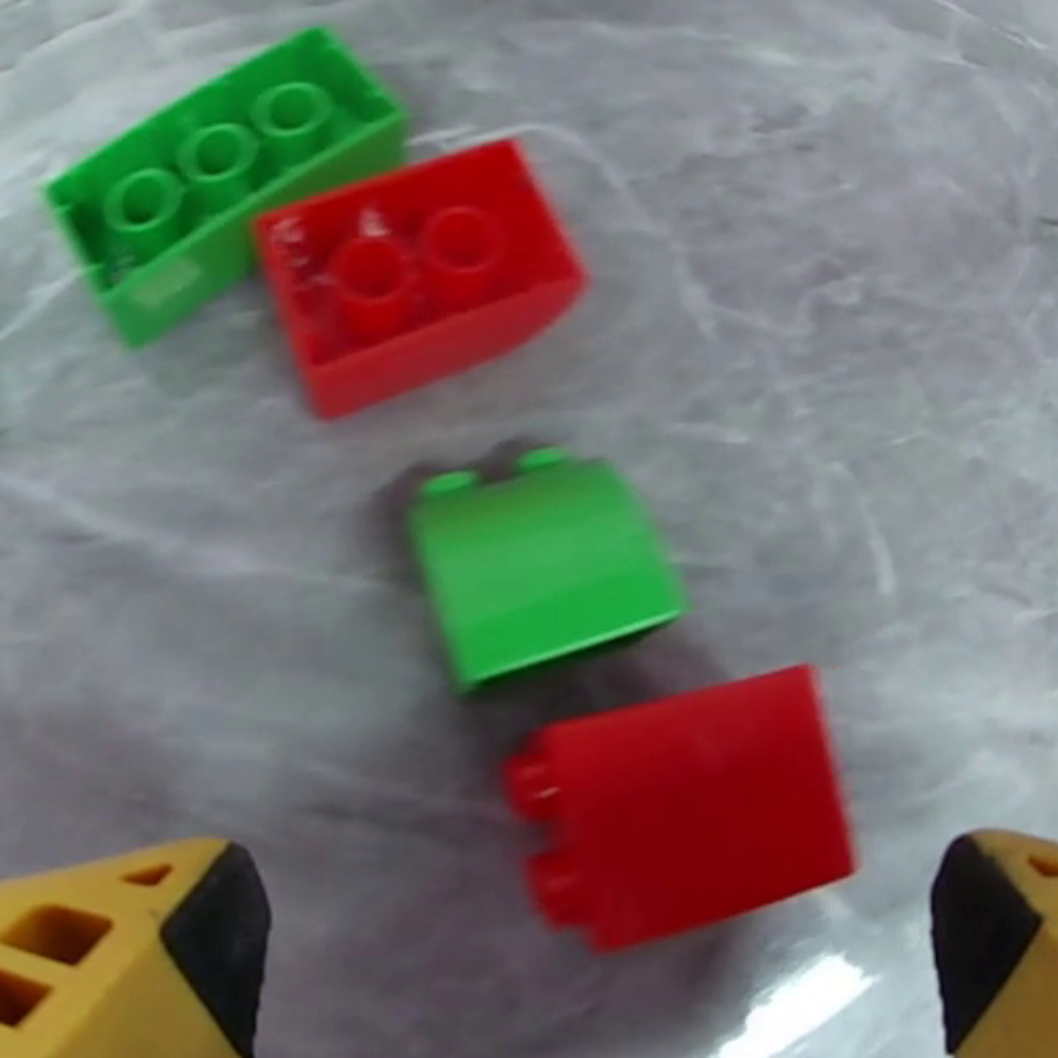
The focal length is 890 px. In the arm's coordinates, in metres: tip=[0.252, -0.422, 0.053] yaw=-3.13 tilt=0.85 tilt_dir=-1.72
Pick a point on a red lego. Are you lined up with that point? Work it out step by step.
Red lego: pixel (685, 805)
Going straight down, the gripper lands at: (601, 873)
Offset right in the picture ≈ 0.011 m
Offset up in the picture ≈ 0.009 m
Picture right, in the arm's axes = (cos(yaw), sin(yaw)) = (cos(-3.13), sin(-3.13)) = (-1.000, -0.012)
Picture up, in the arm's axes = (-sin(yaw), cos(yaw)) = (0.012, -1.000)
Move = offset right × picture right + offset up × picture up = 0.011 × (-1.000, -0.012) + 0.009 × (0.012, -1.000) = (-0.011, -0.009) m
Goal = tip + move = (0.252, -0.422) + (-0.011, -0.009) = (0.241, -0.431) m
Length of the move = √((-0.011)² + (-0.009)²) = 0.014 m
Lined up (within 0.02 m)? 0.014 < 0.02, so yes
